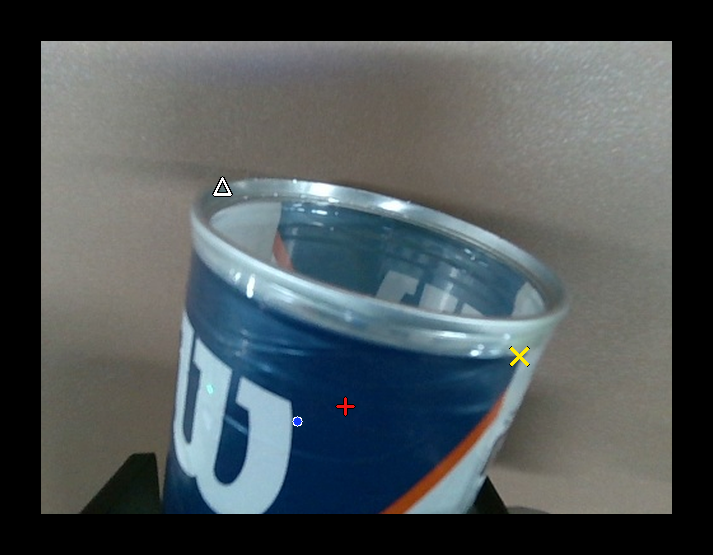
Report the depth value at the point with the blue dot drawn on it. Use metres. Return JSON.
{"answer_m": 0.089}

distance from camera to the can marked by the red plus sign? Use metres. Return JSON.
{"answer_m": 0.088}

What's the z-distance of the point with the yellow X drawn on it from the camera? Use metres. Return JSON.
{"answer_m": 0.104}

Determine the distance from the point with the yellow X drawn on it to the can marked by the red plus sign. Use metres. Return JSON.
{"answer_m": 0.040}

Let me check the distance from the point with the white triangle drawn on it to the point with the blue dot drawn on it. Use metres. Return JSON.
{"answer_m": 0.073}

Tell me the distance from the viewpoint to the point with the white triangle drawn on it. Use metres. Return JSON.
{"answer_m": 0.134}

